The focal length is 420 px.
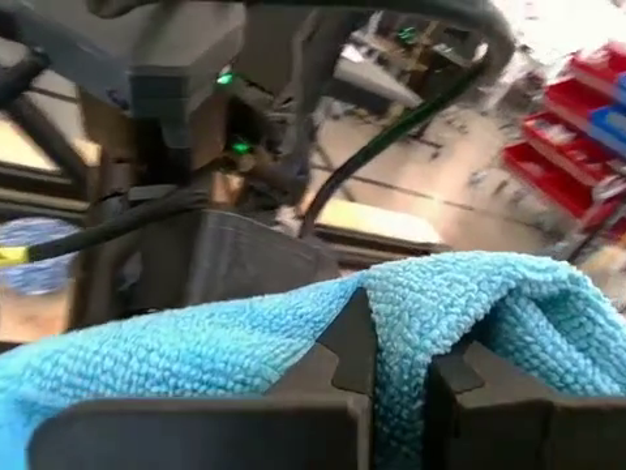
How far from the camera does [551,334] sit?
7.4 cm

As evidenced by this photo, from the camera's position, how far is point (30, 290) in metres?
0.362

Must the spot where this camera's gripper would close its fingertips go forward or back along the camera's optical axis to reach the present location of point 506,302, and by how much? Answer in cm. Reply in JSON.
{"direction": "back", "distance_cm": 3.1}

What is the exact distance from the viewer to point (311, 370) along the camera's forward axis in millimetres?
63

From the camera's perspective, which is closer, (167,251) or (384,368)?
(384,368)

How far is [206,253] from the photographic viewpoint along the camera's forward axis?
0.132 m

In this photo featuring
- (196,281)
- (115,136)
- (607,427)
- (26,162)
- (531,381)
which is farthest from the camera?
(26,162)

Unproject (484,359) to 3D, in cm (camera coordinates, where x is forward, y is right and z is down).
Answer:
(6.5, 2.7, 2.0)

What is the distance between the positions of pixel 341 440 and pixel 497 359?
0.042 meters

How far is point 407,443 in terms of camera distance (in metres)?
0.072

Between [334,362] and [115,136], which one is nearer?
[334,362]

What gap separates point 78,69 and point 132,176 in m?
0.046

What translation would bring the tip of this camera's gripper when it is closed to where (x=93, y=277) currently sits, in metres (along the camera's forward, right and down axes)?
(0.052, -0.099, -0.004)

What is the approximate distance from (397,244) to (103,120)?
0.572 metres

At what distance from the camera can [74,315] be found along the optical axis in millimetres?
160

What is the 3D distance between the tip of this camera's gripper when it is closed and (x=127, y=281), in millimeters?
96

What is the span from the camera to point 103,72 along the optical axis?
0.491 ft

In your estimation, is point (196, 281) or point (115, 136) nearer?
point (196, 281)

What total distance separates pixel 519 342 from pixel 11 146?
1.680ft

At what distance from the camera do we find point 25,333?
13.34 inches

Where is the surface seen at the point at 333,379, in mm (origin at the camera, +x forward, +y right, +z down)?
(60, 3, 21)

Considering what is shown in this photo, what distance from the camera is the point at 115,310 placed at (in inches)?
6.07

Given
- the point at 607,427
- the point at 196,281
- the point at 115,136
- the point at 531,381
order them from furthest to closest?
the point at 115,136 → the point at 196,281 → the point at 531,381 → the point at 607,427

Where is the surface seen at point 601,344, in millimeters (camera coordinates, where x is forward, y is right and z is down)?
(73, 53, 20)

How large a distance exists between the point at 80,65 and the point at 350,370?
14.5 centimetres

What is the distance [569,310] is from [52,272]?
393 millimetres

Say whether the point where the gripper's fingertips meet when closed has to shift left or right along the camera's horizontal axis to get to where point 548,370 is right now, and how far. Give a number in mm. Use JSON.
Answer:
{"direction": "right", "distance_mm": 23}
